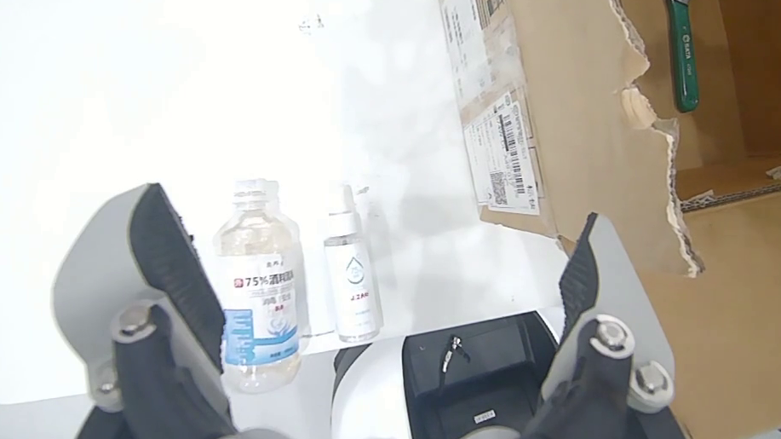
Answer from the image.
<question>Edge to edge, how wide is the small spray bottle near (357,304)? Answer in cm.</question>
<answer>3.8 cm</answer>
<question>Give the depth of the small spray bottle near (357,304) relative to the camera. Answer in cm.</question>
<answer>36.1 cm</answer>
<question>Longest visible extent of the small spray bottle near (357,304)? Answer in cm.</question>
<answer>14.7 cm</answer>
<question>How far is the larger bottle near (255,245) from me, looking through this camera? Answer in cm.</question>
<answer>34.1 cm</answer>
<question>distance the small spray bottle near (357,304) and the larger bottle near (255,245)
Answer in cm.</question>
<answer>10.3 cm</answer>
